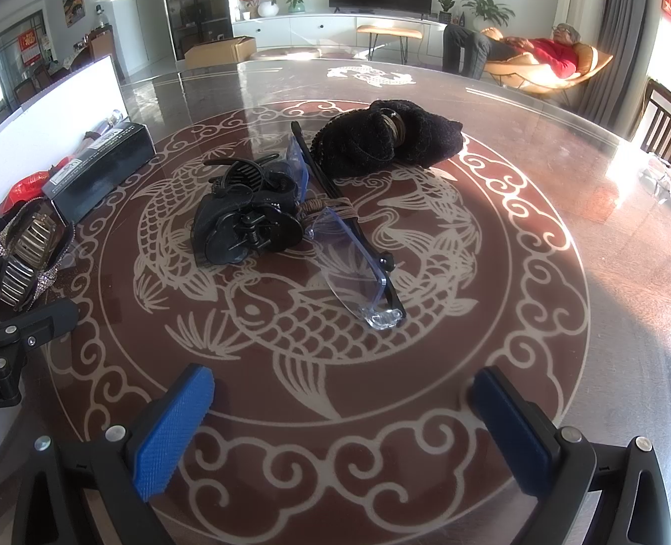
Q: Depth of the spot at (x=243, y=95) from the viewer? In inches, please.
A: It's about 11.7 inches away.
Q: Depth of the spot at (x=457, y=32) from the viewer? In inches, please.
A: It's about 50.2 inches away.
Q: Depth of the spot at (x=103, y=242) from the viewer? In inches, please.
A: It's about 6.4 inches away.
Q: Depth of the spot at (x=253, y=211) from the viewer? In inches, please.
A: It's about 5.2 inches away.
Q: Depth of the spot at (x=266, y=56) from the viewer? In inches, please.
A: It's about 82.9 inches away.
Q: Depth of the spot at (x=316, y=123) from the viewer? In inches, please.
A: It's about 9.4 inches away.
